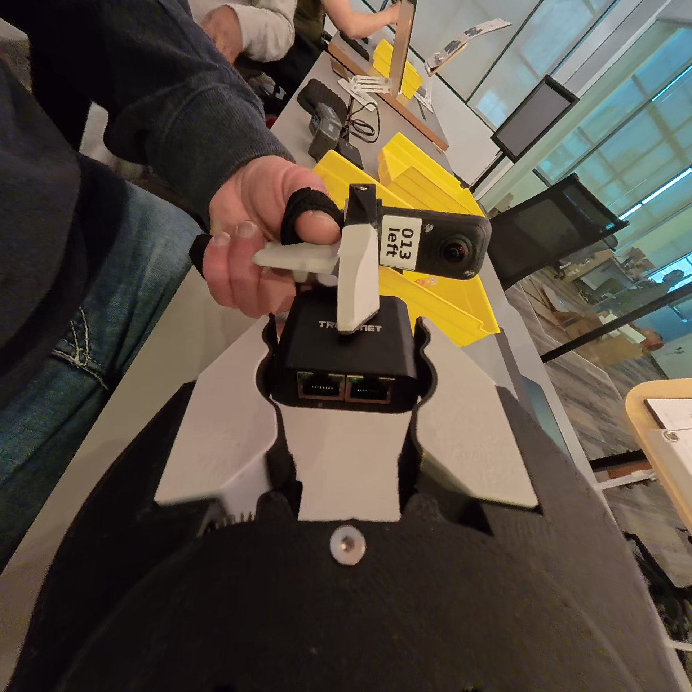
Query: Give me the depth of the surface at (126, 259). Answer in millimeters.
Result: Looks like 270 millimeters.
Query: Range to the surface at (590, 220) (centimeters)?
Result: Looks like 110.1 centimeters.
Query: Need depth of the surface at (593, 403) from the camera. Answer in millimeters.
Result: Its depth is about 2824 millimeters.
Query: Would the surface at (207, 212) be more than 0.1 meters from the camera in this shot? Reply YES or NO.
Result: YES
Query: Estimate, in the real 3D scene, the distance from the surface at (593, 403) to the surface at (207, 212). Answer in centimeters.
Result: Approximately 367.8 centimeters.
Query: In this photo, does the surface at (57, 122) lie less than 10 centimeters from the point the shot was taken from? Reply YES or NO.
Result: NO
